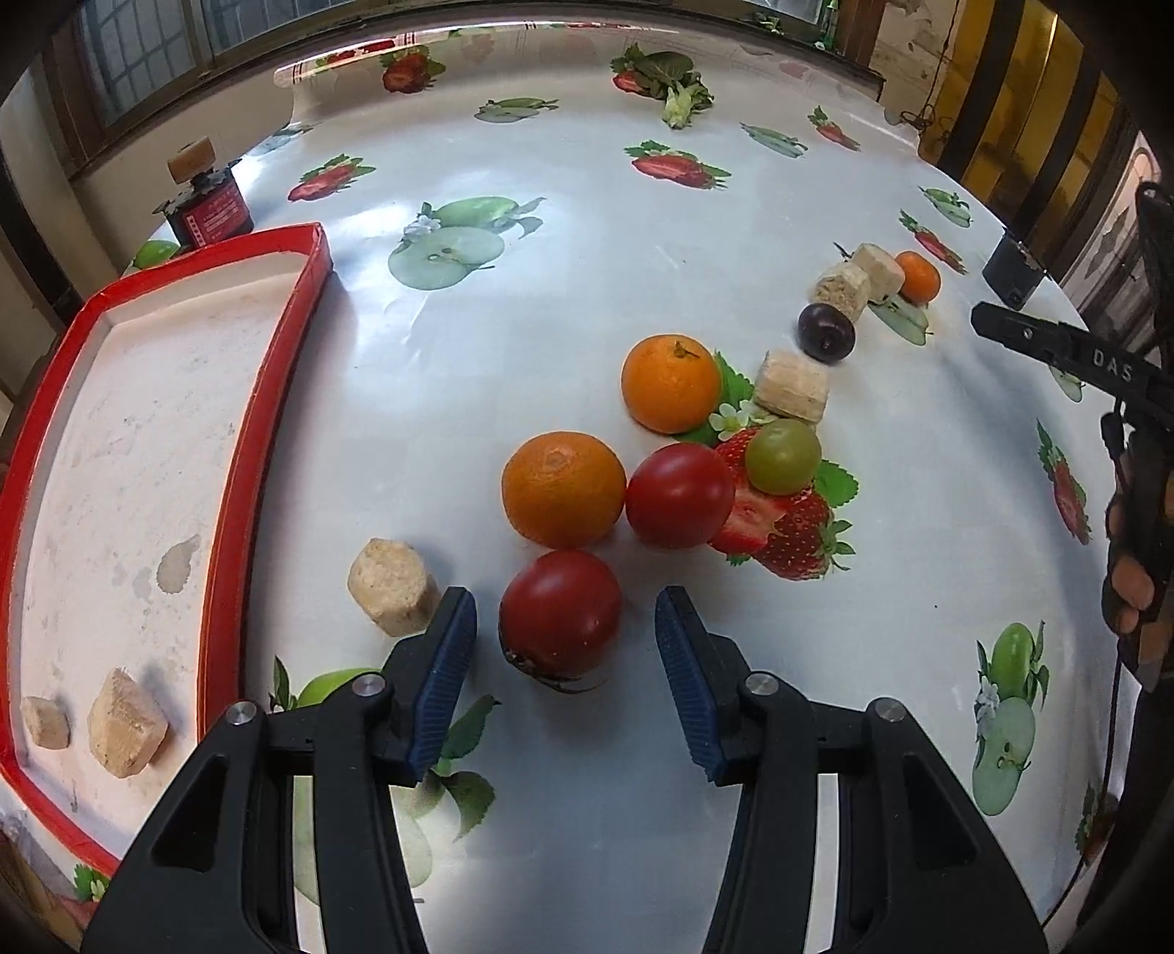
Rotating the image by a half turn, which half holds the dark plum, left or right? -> left
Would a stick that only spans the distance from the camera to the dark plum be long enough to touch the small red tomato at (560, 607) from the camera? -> yes
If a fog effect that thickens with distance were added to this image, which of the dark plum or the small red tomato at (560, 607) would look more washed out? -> the dark plum
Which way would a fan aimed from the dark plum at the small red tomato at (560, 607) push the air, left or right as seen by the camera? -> left
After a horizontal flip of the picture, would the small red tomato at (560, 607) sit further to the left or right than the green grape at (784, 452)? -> right
